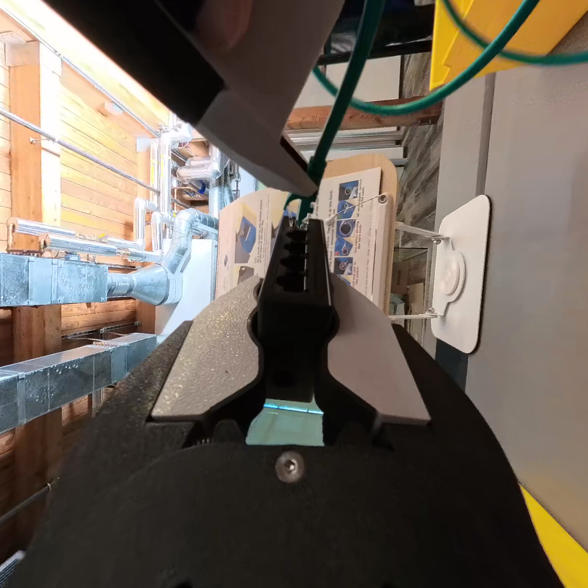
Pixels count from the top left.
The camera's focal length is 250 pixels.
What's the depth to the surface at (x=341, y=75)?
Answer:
approximately 4352mm
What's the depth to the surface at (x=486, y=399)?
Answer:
approximately 311mm
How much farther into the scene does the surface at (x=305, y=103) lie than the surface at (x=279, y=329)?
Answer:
approximately 4334mm
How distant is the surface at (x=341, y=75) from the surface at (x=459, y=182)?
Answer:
approximately 5403mm
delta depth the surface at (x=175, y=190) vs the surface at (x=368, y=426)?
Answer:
approximately 3430mm
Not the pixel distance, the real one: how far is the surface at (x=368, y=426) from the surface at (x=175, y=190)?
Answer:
approximately 4109mm
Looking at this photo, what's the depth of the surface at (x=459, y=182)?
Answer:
approximately 422mm
